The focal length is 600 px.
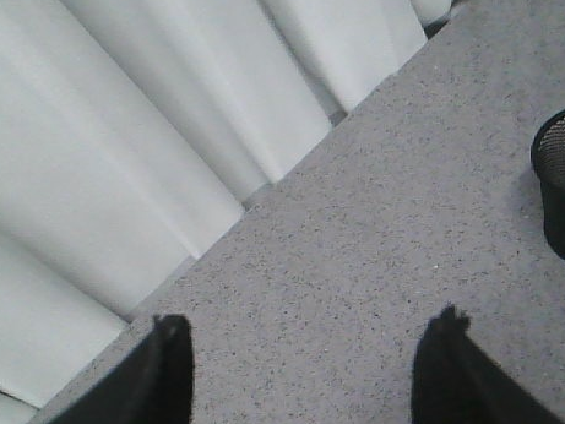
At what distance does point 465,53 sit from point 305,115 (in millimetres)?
191

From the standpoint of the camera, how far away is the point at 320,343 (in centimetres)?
50.9

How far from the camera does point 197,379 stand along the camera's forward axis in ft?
1.751

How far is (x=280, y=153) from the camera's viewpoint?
61.1cm

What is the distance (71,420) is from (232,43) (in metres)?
0.455

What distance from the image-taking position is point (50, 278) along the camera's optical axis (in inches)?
20.62

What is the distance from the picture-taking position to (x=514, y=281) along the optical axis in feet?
1.565

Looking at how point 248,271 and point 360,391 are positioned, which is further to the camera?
point 248,271

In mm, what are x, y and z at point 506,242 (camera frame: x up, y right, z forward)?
(-25, 186, 498)

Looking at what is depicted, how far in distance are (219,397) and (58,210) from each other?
0.668ft

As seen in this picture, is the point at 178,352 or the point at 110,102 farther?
the point at 110,102

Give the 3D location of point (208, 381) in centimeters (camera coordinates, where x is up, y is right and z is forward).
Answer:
(-14.5, -6.3, 52.8)

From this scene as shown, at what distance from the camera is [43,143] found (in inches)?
18.00

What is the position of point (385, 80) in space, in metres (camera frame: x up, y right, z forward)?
(0.146, 0.114, 0.659)

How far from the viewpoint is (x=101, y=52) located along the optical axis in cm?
44.5

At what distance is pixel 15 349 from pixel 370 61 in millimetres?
429

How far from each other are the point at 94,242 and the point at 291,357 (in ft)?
0.647

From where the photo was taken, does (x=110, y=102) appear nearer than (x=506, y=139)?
Yes

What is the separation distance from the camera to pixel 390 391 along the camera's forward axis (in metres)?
0.465

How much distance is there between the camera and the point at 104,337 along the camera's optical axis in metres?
0.582

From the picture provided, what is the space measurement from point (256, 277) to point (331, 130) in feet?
0.607

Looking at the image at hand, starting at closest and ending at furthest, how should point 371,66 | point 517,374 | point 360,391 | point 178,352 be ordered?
point 178,352 → point 517,374 → point 360,391 → point 371,66

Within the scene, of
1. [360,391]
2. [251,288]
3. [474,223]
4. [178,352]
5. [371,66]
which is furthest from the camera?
[371,66]
